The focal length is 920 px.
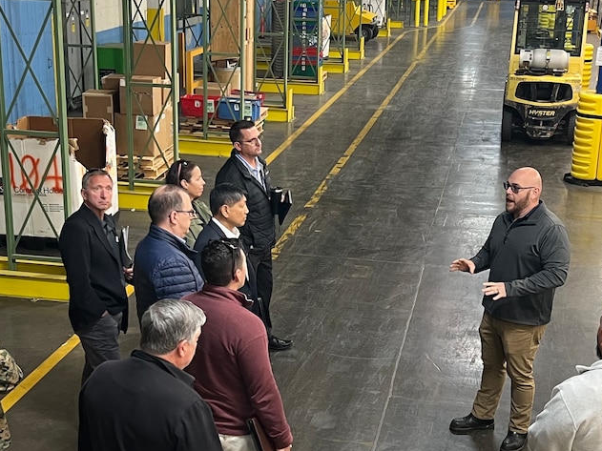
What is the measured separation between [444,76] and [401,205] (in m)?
14.1

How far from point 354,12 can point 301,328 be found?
23809mm

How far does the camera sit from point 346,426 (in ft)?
24.2

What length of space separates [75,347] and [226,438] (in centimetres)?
447

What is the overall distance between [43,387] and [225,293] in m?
3.94

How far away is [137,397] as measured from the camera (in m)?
3.75

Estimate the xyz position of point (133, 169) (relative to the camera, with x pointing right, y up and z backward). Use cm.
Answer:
(-249, 83, -1370)

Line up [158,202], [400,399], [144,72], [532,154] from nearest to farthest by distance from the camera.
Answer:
1. [158,202]
2. [400,399]
3. [144,72]
4. [532,154]

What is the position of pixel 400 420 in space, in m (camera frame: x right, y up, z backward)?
(0.82, -1.61, -7.49)

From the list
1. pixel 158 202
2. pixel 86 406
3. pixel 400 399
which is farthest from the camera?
pixel 400 399

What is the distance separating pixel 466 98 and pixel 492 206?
10.3 metres

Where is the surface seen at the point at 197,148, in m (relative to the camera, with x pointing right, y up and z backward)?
(-1.89, 1.39, -16.82)

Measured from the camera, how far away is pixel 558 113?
714 inches

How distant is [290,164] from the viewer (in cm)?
1637

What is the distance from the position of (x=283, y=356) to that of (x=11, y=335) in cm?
273

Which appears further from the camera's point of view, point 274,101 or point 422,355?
point 274,101

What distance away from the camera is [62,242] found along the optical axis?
258 inches

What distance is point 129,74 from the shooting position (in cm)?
1257

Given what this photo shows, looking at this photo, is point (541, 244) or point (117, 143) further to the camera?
point (117, 143)

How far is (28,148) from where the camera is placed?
11.0m

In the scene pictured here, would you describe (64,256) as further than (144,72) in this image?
No

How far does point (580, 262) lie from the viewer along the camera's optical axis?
11536 millimetres

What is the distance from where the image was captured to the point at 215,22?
2202cm
